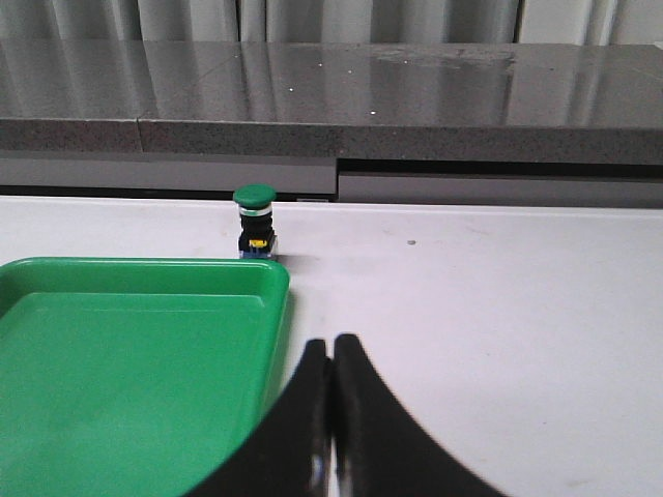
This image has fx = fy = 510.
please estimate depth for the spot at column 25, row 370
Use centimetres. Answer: 36.7cm from the camera.
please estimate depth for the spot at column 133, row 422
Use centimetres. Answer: 32.4cm from the camera.
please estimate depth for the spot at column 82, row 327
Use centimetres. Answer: 40.7cm from the camera.
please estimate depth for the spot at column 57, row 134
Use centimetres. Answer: 61.1cm from the camera.
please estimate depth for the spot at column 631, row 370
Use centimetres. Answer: 36.2cm from the camera.
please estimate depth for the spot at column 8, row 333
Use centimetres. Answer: 40.1cm from the camera.
